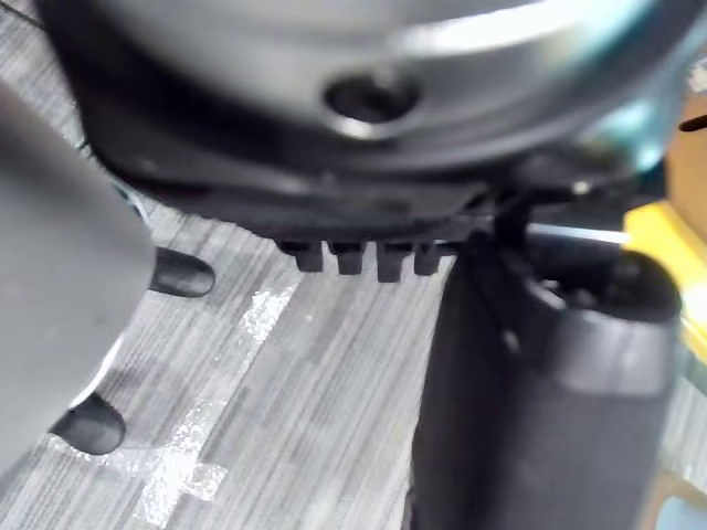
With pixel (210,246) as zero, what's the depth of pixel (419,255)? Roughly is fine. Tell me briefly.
-46 cm, approximately.
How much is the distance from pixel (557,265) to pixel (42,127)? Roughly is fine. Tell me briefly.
18 cm or so.
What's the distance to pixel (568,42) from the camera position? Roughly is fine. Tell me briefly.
Roughly 4 cm from the viewpoint.
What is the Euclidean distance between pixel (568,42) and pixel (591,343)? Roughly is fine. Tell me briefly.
About 4 cm, straight-line.
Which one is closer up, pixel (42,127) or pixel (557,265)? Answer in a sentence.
Pixel (557,265) is closer.
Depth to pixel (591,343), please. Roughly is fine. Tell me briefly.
Close to 5 cm.
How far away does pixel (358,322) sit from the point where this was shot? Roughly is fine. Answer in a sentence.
Its depth is about 68 cm.
